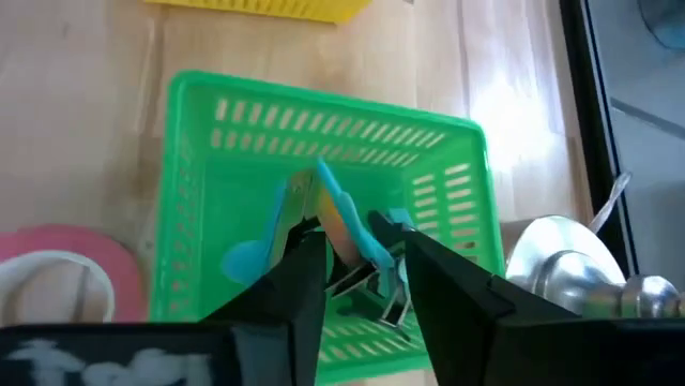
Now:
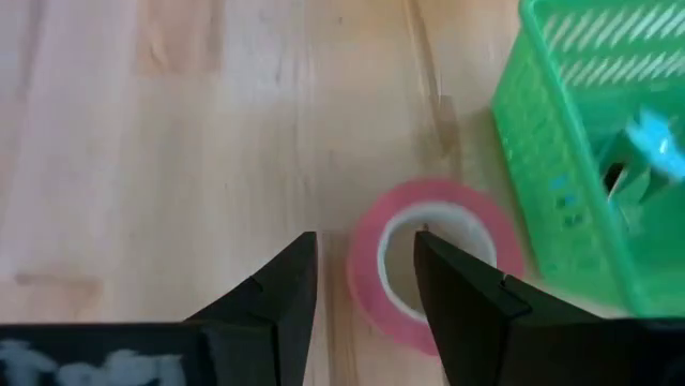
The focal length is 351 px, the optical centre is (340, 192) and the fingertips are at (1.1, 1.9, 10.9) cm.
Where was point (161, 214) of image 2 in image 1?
out of view
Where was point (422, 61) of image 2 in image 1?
[146, 99]
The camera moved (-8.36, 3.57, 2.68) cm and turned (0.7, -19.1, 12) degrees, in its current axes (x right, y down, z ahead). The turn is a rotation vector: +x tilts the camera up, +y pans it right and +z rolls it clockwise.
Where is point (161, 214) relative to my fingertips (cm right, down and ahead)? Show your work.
In image 1: out of view, so can't triangulate
Depth ~ 14.6 cm
Right of the camera = (x - centre x) * depth / focal length = (161 - 340) * 14.6 / 351 = -7.4 cm
Down from the camera = (y - centre y) * depth / focal length = (214 - 192) * 14.6 / 351 = 0.9 cm
Offset = (right, down, depth) - fingertips = (-7.4, 0.9, 14.6) - (1.1, 1.9, 10.9) = (-8.5, -1.0, 3.7) cm
Between the fingers? no
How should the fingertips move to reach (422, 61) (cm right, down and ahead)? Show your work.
In image 1: (146, 99)
Lens distortion: small
Corrected for the turn = (146, 99) rotated by (-0.7, 19.1, -12) degrees = (267, 140)
Parallax in x = 267 - 422 = -155 px
Pixels from centre = 267 - 340 = -73 px
Depth = (focal length * move right - pixels from centre * move ahead) / parallax = (351 * (-8.36) - (-73) * 2.68) / (-155) = (-2934.36 - (-195.64)) / (-155) = -2738.72 / (-155) = 17.7 cm
Right of the camera = (x - centre x) * depth / focal length = (422 - 340) * 17.7 / 351 = 4.1 cm
Down from the camera = (y - centre y) * depth / focal length = (61 - 192) * 17.7 / 351 = -6.6 cm
Offset = (right, down, depth) - fingertips = (4.1, -6.6, 17.7) - (1.1, 1.9, 10.9) = (3.0, -8.5, 6.8) cm
Between the fingers? no
